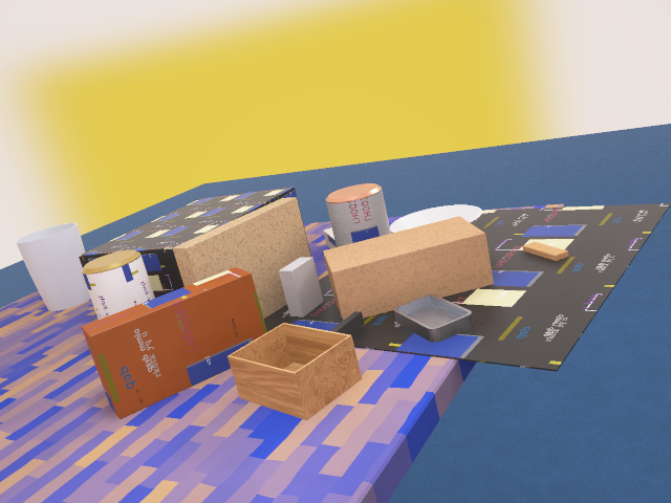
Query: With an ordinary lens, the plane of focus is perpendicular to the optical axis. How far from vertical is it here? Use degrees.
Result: roughly 16 degrees
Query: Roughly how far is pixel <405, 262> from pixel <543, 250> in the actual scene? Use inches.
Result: roughly 7 inches
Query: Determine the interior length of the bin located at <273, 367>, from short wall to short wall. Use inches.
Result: roughly 3 inches
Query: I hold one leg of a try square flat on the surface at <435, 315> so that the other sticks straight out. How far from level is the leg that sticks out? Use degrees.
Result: roughly 90 degrees
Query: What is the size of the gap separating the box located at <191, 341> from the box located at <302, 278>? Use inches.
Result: roughly 2 inches
